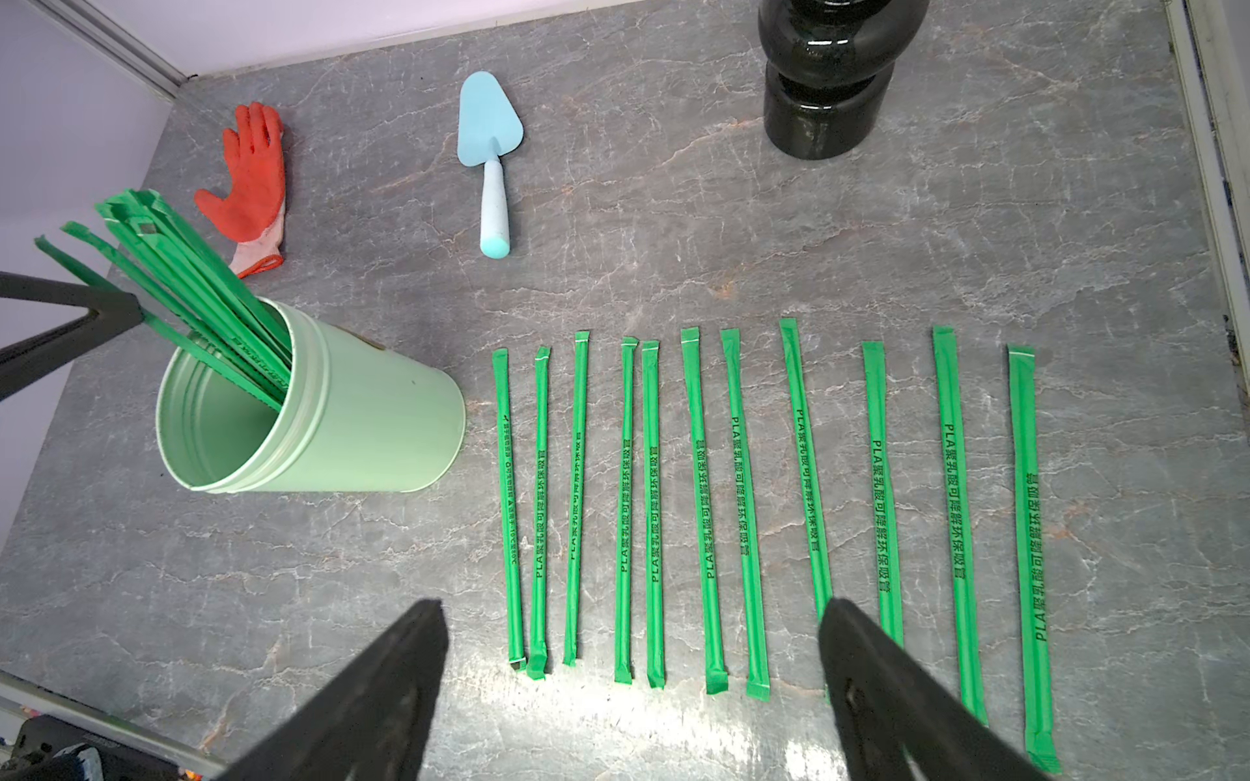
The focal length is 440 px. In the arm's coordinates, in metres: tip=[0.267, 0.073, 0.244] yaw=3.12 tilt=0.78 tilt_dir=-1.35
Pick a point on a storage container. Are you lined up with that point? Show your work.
Storage container: pixel (378, 419)
Going straight down, the gripper lands at: (706, 552)
Gap right in the image ≈ -0.216 m
Gap up in the image ≈ 0.082 m
Image right, in the arm's axes = (cos(yaw), sin(yaw)) = (cos(3.12), sin(3.12)) = (-1.000, 0.022)
Image up, in the arm's axes = (-sin(yaw), cos(yaw)) = (-0.022, -1.000)
Move = gap right * image right + gap up * image up = -0.216 * (-1.000, 0.022) + 0.082 * (-0.022, -1.000) = (0.214, -0.087) m
New position = tip + move = (0.267, 0.073) + (0.214, -0.087) = (0.481, -0.014) m
Length of the move = sqrt(0.214^2 + (-0.087)^2) = 0.231 m
Lined up (within 0.02 m)? 0.231 >= 0.02, so no
